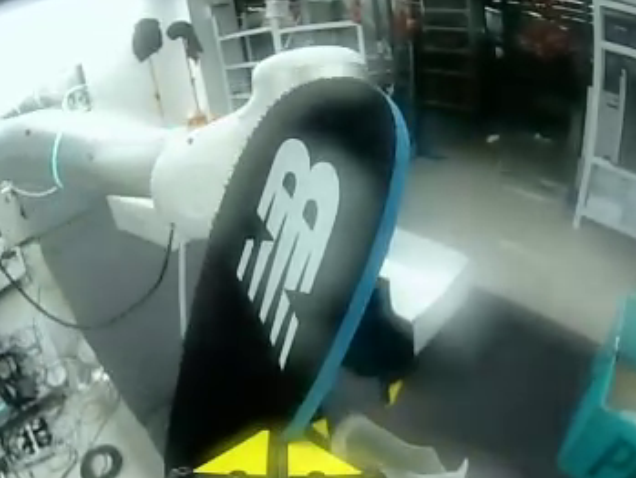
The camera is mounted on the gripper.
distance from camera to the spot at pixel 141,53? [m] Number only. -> 3.82
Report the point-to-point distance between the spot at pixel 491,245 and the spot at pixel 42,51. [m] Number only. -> 4.64
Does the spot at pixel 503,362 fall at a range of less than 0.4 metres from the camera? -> No.
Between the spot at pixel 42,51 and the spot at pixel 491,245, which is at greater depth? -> spot at pixel 42,51
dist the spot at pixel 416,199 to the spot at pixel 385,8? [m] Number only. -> 1.66
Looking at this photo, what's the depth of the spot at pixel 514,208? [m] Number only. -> 2.82
